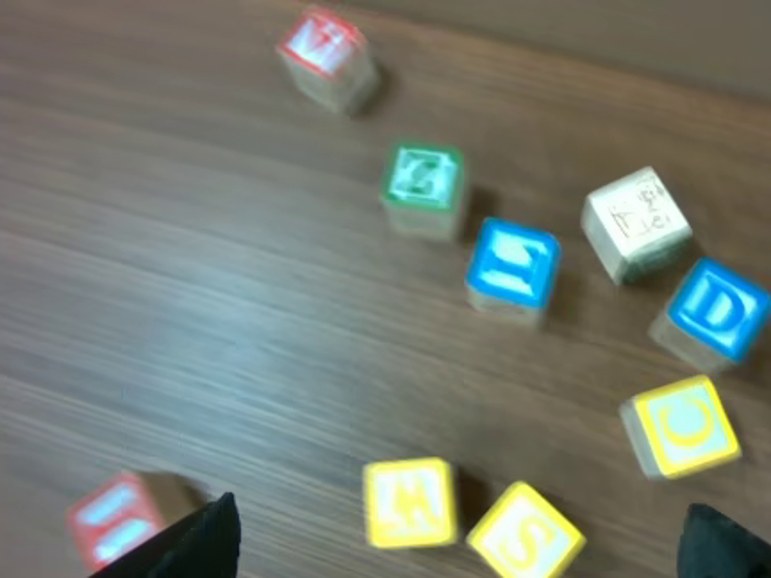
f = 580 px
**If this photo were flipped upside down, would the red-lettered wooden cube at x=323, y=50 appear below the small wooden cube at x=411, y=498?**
yes

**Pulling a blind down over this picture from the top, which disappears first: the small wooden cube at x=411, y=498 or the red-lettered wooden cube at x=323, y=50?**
the red-lettered wooden cube

